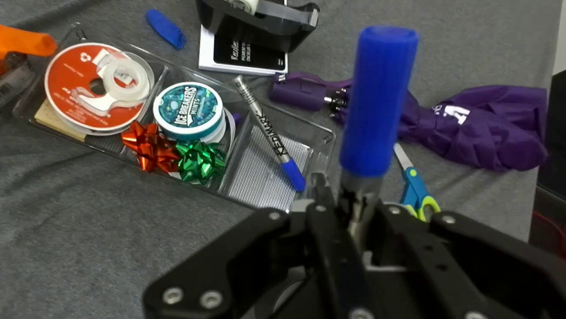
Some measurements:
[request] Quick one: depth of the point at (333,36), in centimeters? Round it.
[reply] 52 centimeters
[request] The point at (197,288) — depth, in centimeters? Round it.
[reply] 8 centimeters
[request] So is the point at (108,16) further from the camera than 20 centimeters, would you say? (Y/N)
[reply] Y
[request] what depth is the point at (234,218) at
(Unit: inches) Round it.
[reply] 16 inches
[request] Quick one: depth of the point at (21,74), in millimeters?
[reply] 339 millimeters
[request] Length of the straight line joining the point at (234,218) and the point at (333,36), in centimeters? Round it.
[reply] 32 centimeters
